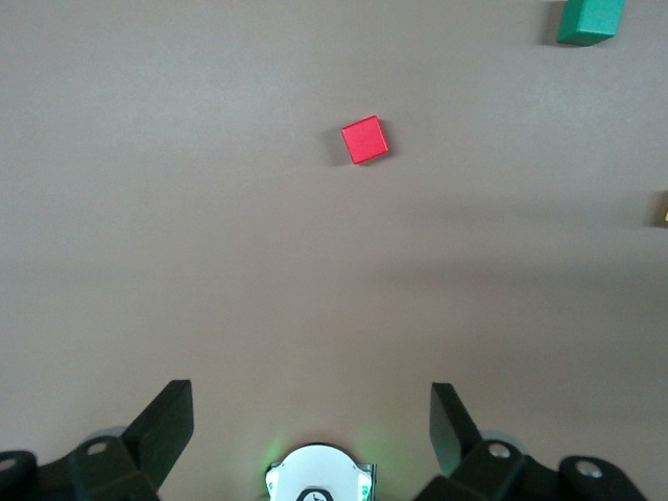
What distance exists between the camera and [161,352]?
2.201 ft

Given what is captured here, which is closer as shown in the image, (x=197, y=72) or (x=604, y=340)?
(x=197, y=72)

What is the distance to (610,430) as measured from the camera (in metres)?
0.69

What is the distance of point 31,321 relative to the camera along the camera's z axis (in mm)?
661

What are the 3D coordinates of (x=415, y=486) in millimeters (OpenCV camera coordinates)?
(143, 422, 731)

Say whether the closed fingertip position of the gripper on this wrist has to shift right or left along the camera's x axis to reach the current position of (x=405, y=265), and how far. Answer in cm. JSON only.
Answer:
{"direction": "right", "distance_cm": 11.5}

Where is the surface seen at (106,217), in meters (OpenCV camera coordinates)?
(-0.352, -0.057, 0.614)

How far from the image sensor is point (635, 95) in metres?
0.56

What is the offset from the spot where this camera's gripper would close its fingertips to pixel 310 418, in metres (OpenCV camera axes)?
(-0.036, 0.220, 0.533)

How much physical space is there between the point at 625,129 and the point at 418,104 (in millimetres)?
297

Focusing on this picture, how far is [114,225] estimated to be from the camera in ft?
2.02

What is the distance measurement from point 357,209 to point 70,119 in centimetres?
43.4

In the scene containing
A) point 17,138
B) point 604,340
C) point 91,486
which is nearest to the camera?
point 91,486

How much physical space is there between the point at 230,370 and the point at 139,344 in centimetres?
15.6

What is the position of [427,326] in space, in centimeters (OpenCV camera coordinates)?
(14.5, 11.4, 64.8)

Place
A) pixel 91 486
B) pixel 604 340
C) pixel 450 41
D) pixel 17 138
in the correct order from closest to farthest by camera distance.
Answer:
pixel 91 486 < pixel 450 41 < pixel 17 138 < pixel 604 340

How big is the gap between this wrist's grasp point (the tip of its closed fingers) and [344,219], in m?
0.46

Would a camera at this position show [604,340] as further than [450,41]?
Yes

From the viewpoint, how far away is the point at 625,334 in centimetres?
64.5

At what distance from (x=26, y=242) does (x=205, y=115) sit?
0.35 m

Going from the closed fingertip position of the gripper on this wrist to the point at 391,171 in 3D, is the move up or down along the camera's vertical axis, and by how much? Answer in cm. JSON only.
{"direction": "up", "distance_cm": 18.3}

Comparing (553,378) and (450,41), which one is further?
(553,378)

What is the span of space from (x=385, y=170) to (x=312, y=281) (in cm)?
20.1

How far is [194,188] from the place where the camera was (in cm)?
60.0

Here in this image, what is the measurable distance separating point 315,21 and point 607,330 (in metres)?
0.64

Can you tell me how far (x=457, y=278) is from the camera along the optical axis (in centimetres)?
62.7

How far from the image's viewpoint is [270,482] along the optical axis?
0.71 m
